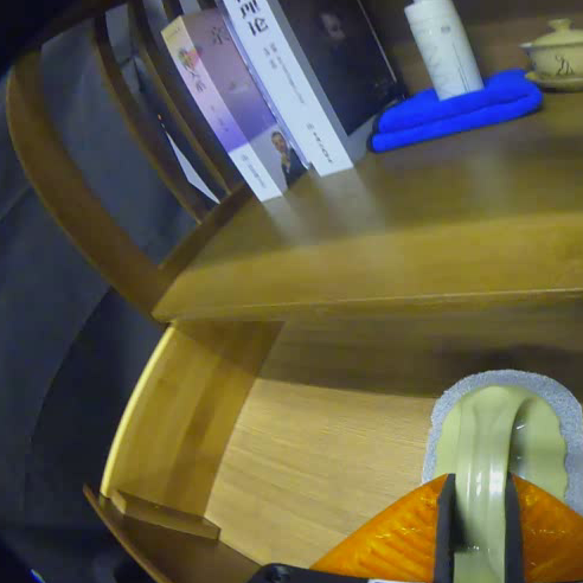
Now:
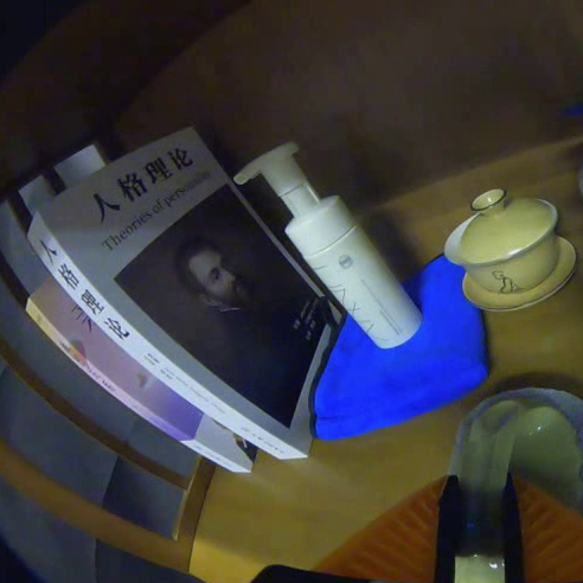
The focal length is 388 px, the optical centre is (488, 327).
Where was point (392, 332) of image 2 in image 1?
[461, 86]
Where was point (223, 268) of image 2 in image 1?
[340, 28]
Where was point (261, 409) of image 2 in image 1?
[335, 113]
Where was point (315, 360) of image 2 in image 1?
[382, 115]
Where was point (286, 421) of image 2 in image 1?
[348, 132]
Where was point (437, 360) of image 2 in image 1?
[502, 89]
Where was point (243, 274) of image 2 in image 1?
[350, 38]
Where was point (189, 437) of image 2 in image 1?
[244, 142]
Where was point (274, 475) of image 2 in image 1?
[303, 197]
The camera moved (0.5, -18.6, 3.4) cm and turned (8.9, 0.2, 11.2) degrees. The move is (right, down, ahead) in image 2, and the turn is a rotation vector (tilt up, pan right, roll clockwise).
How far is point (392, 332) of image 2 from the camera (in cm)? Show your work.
Match in image 1: (461, 86)
Lens distortion: too large to triangulate
Estimated depth: about 27.6 cm
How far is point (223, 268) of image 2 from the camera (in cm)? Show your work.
Match in image 1: (340, 28)
Lens distortion: too large to triangulate
Estimated depth: about 23.0 cm
